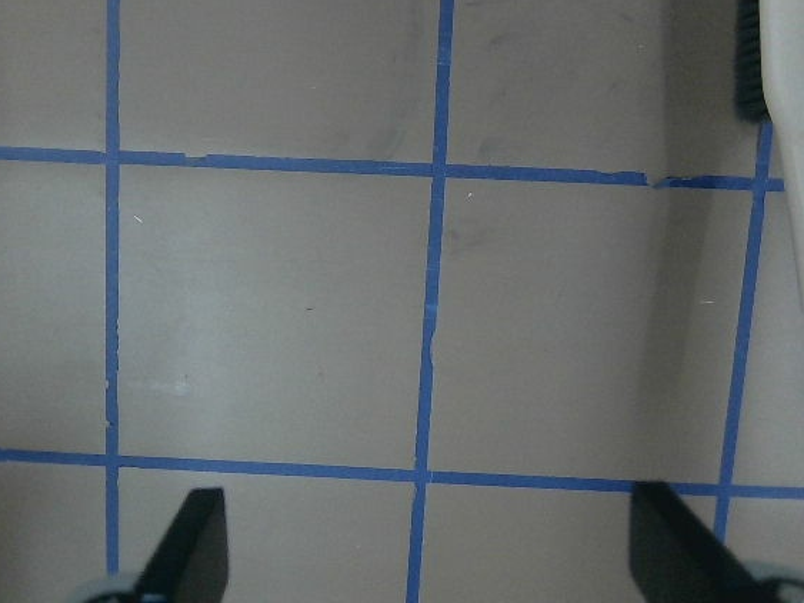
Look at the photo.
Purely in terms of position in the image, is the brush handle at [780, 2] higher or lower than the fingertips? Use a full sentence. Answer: The brush handle at [780, 2] is higher in the image.
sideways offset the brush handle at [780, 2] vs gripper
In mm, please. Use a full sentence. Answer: The side offset from the fingertips to the brush handle at [780, 2] works out to 246 millimetres to the right.
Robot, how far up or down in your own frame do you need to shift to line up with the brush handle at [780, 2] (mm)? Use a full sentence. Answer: In the eye-in-hand camera, the up/down gap between the gripper's aim and the brush handle at [780, 2] is 199 millimetres up.
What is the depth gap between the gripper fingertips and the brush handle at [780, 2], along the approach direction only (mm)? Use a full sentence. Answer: Moving straight along its axis, the tool tip reaches the level of the brush handle at [780, 2] after 278 millimetres.
